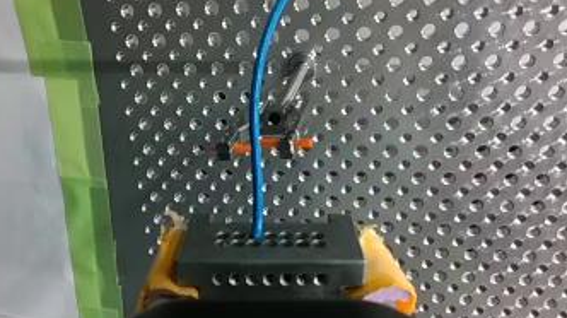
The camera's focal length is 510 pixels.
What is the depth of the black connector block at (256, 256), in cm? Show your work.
Physical span ≈ 4.0 cm
Endpoints: (176, 256), (361, 256)
Span in the image = 361 - 176 = 185 px
Distance = focal length × physical span / span in the image = 510 × 4.0 / 185 = 11.0 cm
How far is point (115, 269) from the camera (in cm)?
44.6
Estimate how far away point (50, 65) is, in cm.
38.2
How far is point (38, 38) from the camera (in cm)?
37.5
